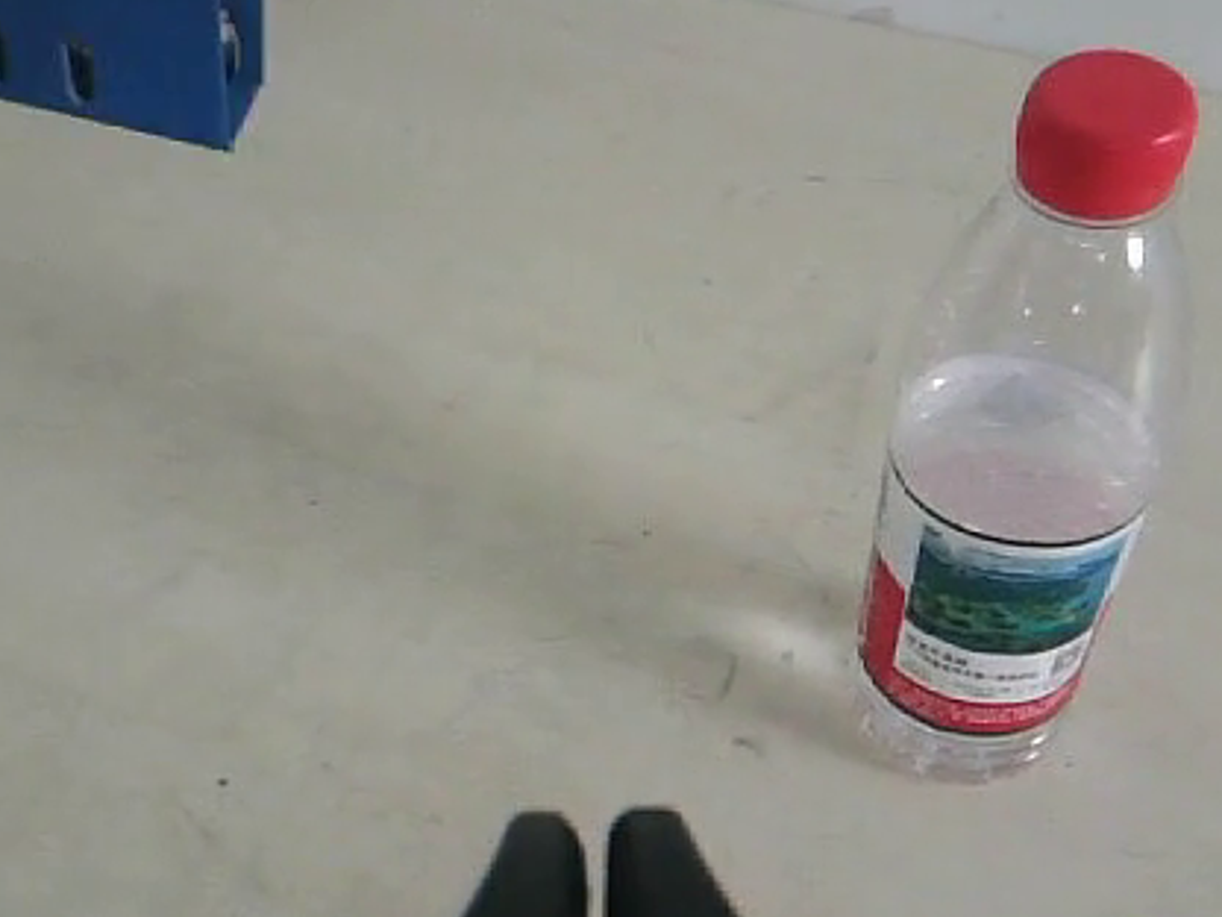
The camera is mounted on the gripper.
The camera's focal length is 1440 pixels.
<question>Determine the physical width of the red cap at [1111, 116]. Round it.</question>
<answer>It measures about 3 centimeters.</answer>
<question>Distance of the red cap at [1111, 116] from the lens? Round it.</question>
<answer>27 centimeters, roughly.</answer>
